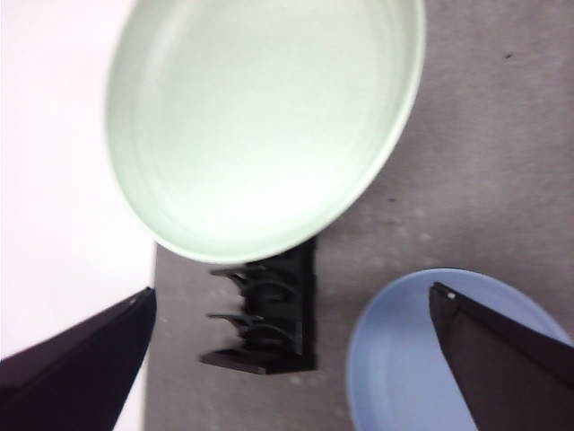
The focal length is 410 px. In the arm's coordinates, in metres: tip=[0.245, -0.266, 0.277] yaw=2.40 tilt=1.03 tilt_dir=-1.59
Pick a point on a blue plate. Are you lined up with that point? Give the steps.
Blue plate: pixel (401, 385)
Where the gripper would land if it went straight down: (560, 331)
Gap right in the picture ≈ -0.137 m
Gap up in the picture ≈ -0.040 m
Picture right, in the arm's axes = (cos(yaw), sin(yaw)) = (cos(2.40), sin(2.40)) = (-0.737, 0.675)
Picture up, in the arm's axes = (-sin(yaw), cos(yaw)) = (-0.675, -0.737)
Move = gap right × picture right + gap up × picture up = -0.137 × (-0.737, 0.675) + (-0.040) × (-0.675, -0.737) = (0.128, -0.063) m
New position = tip + move = (0.245, -0.266) + (0.128, -0.063) = (0.373, -0.329) m
Length of the move = √(0.128² + (-0.063)²) = 0.143 m
Lined up (within 0.02 m)? 0.143 ≥ 0.02, so no
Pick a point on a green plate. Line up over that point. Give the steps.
Green plate: pixel (257, 112)
Where the gripper would land if it went straight down: (560, 331)
Gap right in the picture ≈ -0.089 m
Gap up in the picture ≈ 0.137 m
Picture right, in the arm's axes = (cos(yaw), sin(yaw)) = (cos(2.40), sin(2.40)) = (-0.737, 0.675)
Picture up, in the arm's axes = (-sin(yaw), cos(yaw)) = (-0.675, -0.737)
Move = gap right × picture right + gap up × picture up = -0.089 × (-0.737, 0.675) + 0.137 × (-0.675, -0.737) = (-0.027, -0.161) m
New position = tip + move = (0.245, -0.266) + (-0.027, -0.161) = (0.218, -0.427) m
Length of the move = √((-0.027)² + (-0.161)²) = 0.163 m
Lined up already (within 0.02 m)? 0.163 ≥ 0.02, so no
